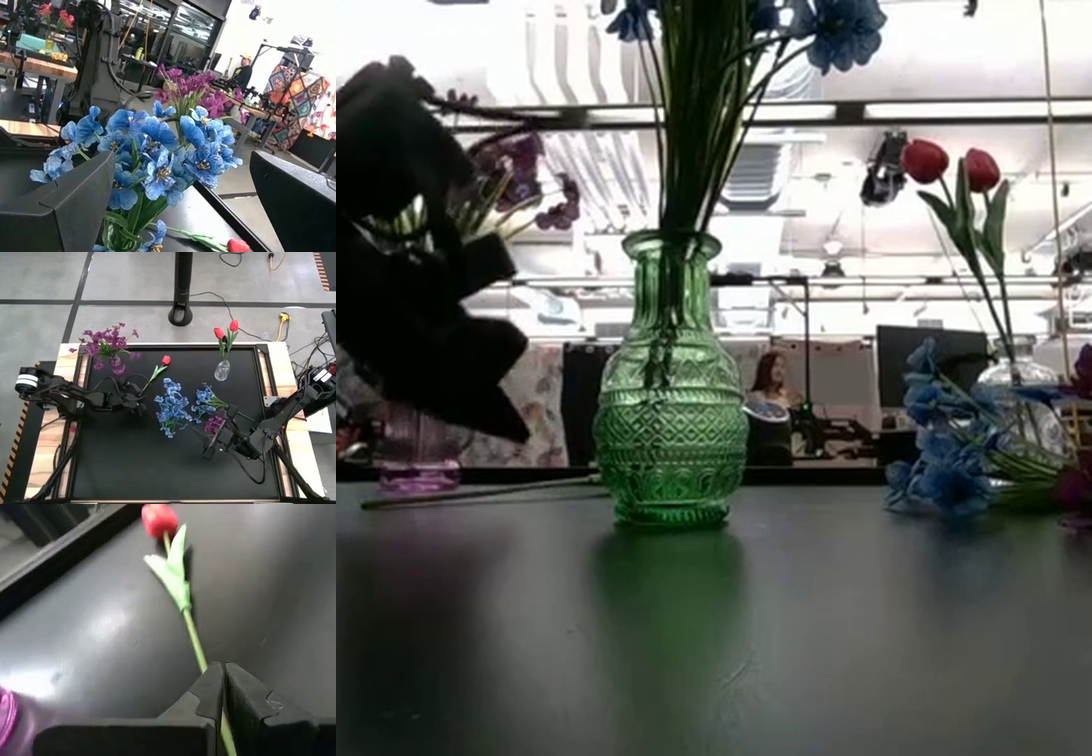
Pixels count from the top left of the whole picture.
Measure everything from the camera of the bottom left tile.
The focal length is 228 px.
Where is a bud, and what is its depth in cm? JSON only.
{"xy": [160, 517], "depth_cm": 23.4}
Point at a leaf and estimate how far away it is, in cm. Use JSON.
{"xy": [174, 570], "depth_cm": 20.5}
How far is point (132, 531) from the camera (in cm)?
27.7
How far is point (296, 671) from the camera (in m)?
0.142
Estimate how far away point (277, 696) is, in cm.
7.1
